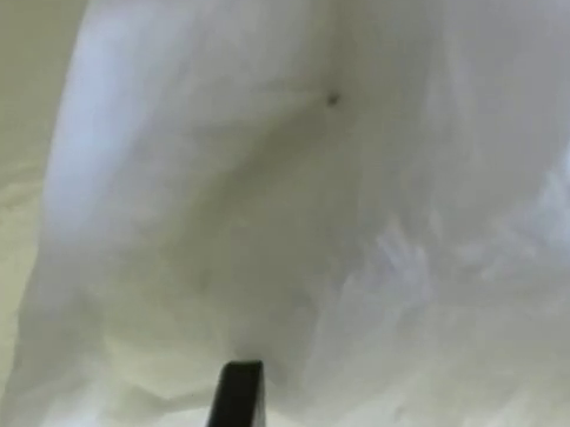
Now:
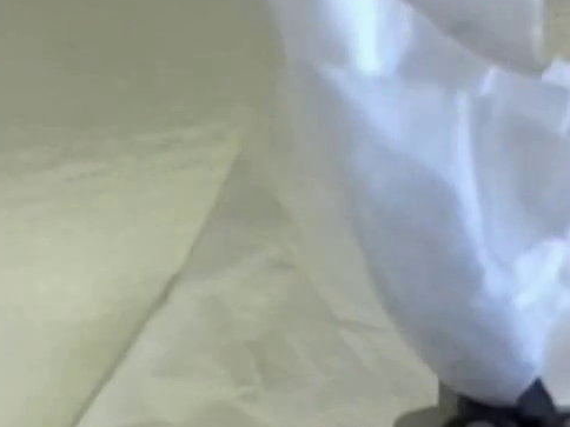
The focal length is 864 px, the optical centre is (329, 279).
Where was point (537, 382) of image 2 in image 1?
moved
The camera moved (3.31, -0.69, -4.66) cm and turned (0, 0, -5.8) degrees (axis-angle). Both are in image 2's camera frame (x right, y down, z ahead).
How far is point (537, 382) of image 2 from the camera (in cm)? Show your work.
In image 1: it moved, so can't triangulate
Estimated depth ≈ 14.7 cm
